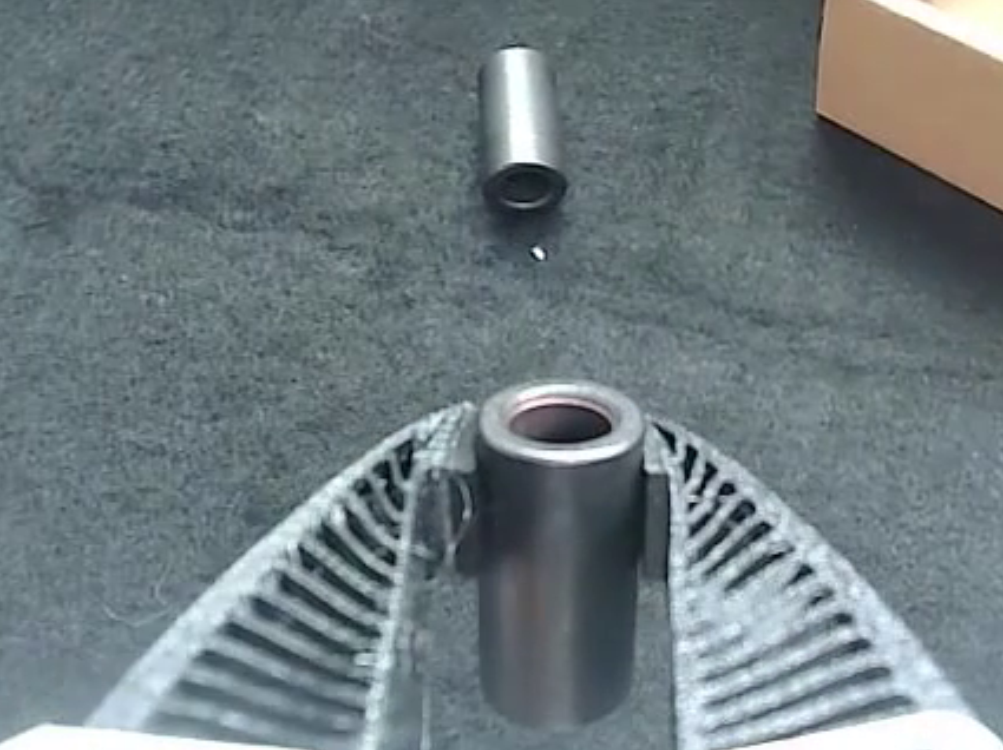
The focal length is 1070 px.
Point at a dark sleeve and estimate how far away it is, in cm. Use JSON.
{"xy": [558, 576], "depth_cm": 12.2}
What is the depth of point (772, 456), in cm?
20.7
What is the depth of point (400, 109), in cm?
26.7
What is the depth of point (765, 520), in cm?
10.9
